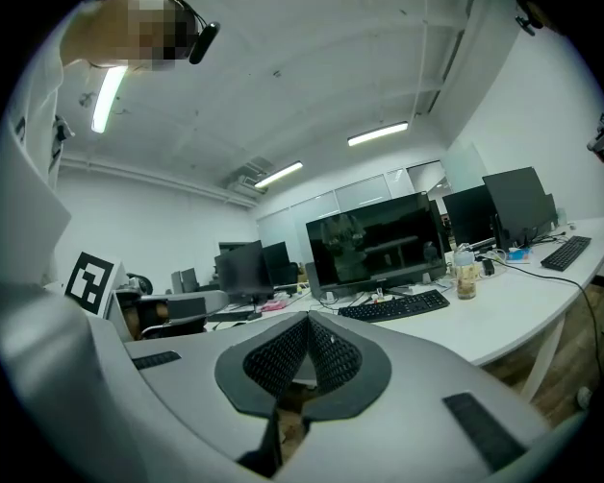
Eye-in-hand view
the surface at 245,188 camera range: 3.48 meters
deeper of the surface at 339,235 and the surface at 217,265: the surface at 217,265
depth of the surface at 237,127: 2.15 meters
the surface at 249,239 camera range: 4.07 meters
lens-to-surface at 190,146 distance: 2.10 meters
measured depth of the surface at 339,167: 3.16 meters
